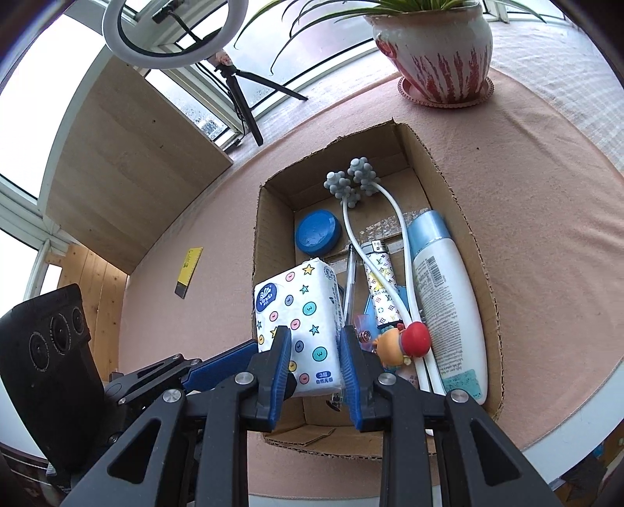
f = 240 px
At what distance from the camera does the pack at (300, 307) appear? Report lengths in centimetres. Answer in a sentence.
The depth of the pack at (300, 307) is 12.9 cm.
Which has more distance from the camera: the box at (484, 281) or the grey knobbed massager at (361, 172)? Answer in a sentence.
Given the grey knobbed massager at (361, 172) and the box at (484, 281), the farther one from the lens is the grey knobbed massager.
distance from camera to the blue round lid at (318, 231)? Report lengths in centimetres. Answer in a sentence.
The distance between the lens and the blue round lid at (318, 231) is 24.0 cm.
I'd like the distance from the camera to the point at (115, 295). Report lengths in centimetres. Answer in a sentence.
The point at (115, 295) lies at roughly 60.5 cm from the camera.
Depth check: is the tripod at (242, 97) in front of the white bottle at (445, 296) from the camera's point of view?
nope
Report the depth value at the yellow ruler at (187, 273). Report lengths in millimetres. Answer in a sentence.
In this image, the depth of the yellow ruler at (187, 273) is roughly 403 mm.
